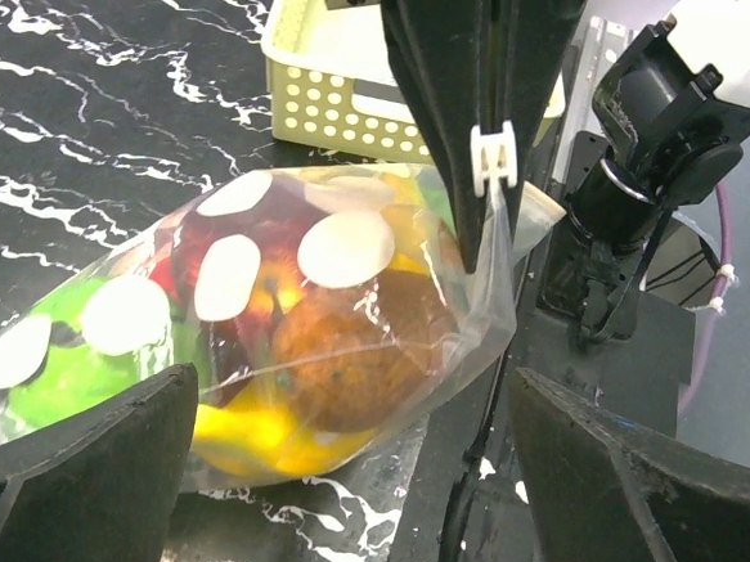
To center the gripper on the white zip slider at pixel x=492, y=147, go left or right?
right
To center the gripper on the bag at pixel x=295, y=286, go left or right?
left
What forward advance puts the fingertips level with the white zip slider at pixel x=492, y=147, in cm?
3.5
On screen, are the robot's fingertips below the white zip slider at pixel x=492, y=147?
yes
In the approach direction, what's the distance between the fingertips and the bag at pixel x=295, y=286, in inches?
1.2
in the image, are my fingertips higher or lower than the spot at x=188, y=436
higher
